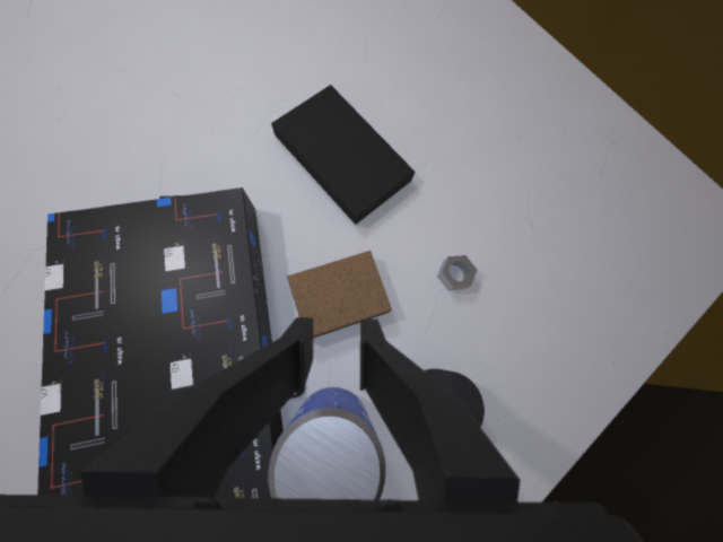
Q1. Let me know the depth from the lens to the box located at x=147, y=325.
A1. 0.26 metres.

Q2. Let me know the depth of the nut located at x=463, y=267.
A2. 0.33 metres.

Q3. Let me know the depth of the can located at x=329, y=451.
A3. 0.18 metres.

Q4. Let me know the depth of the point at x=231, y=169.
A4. 0.35 metres.

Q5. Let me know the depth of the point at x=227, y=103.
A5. 0.37 metres.

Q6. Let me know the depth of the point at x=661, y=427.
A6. 0.61 metres.

